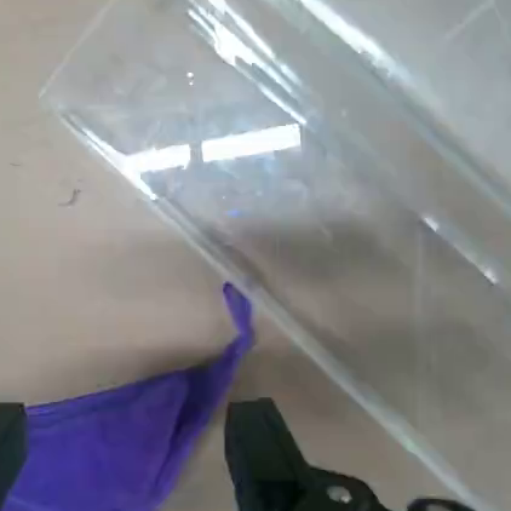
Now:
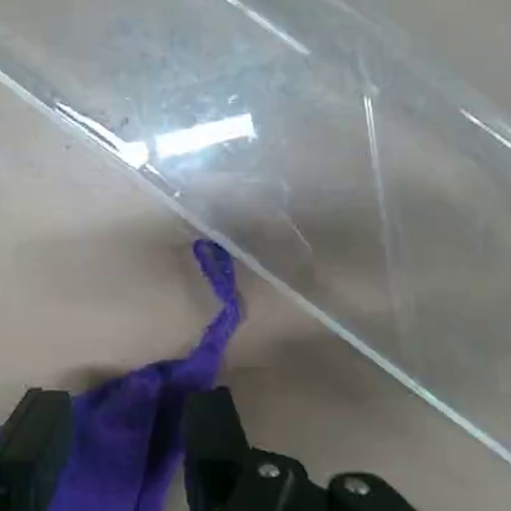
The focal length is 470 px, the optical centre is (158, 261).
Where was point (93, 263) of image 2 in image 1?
[145, 288]
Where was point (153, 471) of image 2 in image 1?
[171, 447]
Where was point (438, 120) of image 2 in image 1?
[414, 215]
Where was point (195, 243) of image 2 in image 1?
[225, 286]
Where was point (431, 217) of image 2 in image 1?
[401, 285]
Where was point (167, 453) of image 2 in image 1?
[184, 435]
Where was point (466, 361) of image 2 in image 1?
[417, 396]
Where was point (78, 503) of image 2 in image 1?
[113, 463]
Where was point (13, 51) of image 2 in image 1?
[104, 127]
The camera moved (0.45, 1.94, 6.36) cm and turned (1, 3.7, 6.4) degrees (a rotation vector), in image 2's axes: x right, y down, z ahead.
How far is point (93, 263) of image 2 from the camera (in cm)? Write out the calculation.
In image 1: (145, 288)
Lens distortion: small
With the camera's turn undone = (145, 288) rotated by (-1, -3.7, -6.4) degrees = (118, 299)
Disparity in y = 299 - 263 = 36 px
Pixels from centre = 299 - 261 = 38 px
Depth = (focal length * move down - pixels from centre * move ahead) / disparity = (470 * 1.94 - 38 * 6.36) / 36 = (911.8 - 241.68) / 36 = 670.12 / 36 = 18.6 cm
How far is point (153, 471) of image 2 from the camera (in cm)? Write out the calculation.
In image 1: (171, 447)
Lens distortion: small
With the camera's turn undone = (171, 447) rotated by (-1, -3.7, -6.4) degrees = (162, 455)
Disparity in y = 455 - 471 = -16 px
Pixels from centre = 455 - 261 = 194 px
Depth = (focal length * move down - pixels from centre * move ahead) / disparity = (470 * 1.94 - 194 * 6.36) / (-16) = (911.8 - 1233.84) / (-16) = -322.04 / (-16) = 20.1 cm
